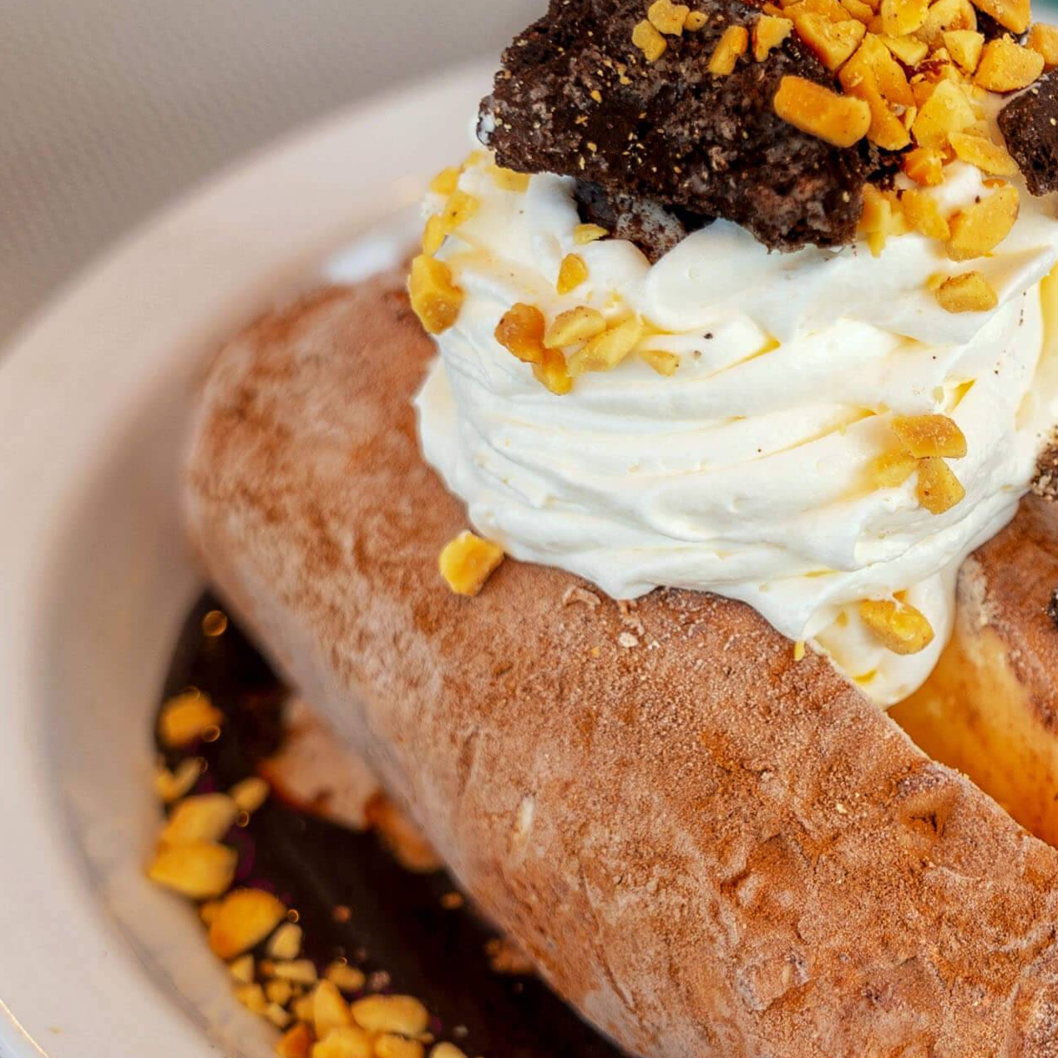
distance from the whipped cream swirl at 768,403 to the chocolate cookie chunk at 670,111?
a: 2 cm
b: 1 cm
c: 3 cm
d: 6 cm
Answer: c
